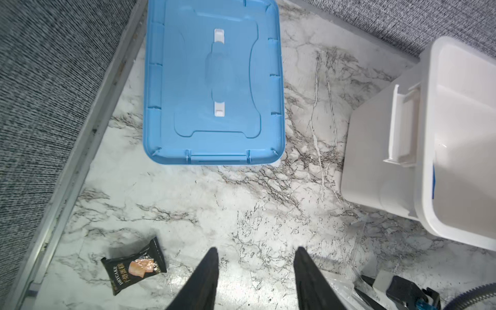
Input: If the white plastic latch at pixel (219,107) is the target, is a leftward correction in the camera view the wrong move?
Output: no
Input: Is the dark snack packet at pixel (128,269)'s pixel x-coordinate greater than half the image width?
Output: no
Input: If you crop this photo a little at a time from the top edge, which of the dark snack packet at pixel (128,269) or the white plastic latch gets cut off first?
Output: the white plastic latch
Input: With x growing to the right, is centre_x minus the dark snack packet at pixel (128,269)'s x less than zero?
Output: no
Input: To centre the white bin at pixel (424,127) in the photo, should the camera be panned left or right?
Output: right
